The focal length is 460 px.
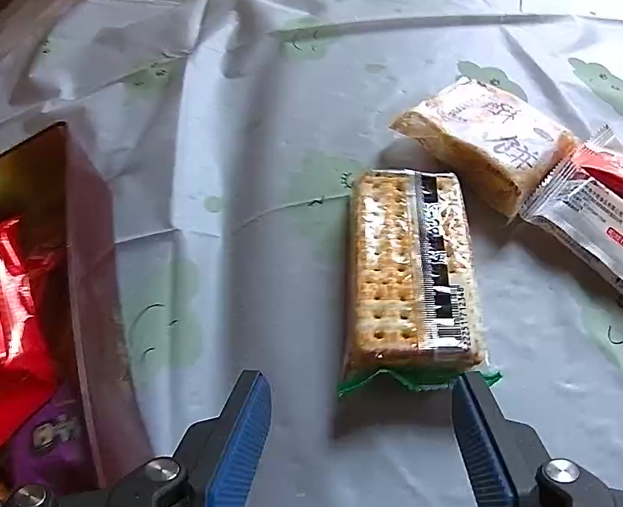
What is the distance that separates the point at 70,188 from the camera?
0.603 ft

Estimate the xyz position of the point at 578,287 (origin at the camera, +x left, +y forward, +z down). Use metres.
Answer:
(-0.117, 0.178, 0.015)

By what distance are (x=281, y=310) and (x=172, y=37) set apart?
10.84 inches

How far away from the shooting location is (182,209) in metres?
0.232

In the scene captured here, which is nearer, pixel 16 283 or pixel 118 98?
pixel 16 283

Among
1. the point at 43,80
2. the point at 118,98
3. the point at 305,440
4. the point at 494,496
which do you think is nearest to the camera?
the point at 494,496

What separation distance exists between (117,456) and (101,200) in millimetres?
145

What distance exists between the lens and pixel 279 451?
0.160 metres

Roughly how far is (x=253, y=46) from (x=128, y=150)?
122mm

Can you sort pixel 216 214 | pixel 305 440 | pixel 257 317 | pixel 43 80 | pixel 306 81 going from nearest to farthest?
pixel 305 440 < pixel 257 317 < pixel 216 214 < pixel 306 81 < pixel 43 80

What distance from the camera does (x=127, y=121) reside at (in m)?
0.286

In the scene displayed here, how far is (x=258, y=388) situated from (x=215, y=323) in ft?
0.307

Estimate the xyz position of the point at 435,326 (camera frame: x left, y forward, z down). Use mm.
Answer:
(-44, 159, 26)

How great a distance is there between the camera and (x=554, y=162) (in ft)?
0.650

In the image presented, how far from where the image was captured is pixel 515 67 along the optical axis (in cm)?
27.4

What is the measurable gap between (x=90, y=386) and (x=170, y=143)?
16.7 cm

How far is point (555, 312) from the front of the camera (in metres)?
0.174

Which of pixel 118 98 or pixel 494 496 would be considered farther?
pixel 118 98

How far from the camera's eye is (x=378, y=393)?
0.166 metres

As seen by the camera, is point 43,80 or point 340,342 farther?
point 43,80

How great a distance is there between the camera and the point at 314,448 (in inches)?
6.21

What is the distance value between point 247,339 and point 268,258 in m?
0.040

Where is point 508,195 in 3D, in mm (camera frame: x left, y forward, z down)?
(-87, 191, -26)
